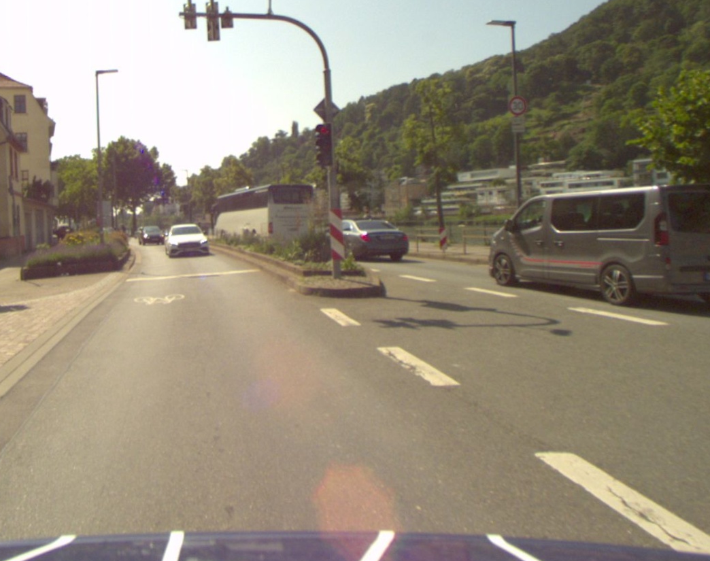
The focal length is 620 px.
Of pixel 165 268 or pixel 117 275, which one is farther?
pixel 165 268

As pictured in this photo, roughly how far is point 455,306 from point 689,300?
10.5 ft

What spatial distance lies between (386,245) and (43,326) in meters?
13.9

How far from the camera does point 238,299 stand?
481 inches

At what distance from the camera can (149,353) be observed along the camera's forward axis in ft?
24.2

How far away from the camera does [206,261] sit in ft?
79.1

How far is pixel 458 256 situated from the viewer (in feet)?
77.6

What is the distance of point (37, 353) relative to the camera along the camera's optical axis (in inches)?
289

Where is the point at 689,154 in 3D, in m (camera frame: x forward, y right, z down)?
(16.95, 7.27, -3.01)

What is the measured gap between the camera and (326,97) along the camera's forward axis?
12.2 m

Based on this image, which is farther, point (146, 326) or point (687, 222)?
point (687, 222)

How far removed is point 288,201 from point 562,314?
22143 mm

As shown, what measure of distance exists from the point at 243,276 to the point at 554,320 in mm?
8736

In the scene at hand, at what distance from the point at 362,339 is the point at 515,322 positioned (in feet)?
9.48

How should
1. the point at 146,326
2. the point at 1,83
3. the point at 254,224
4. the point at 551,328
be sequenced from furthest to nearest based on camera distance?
the point at 1,83
the point at 254,224
the point at 551,328
the point at 146,326

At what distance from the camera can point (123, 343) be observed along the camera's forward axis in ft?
26.6

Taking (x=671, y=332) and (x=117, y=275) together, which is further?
(x=117, y=275)

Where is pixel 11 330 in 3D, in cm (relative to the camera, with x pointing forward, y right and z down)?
(895, -548, 86)

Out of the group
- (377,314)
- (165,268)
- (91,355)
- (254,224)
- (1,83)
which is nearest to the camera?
(91,355)

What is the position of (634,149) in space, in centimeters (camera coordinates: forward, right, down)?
(1718, 628, -324)

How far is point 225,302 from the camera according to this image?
474 inches

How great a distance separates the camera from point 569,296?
1404 cm

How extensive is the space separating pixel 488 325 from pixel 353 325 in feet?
6.47
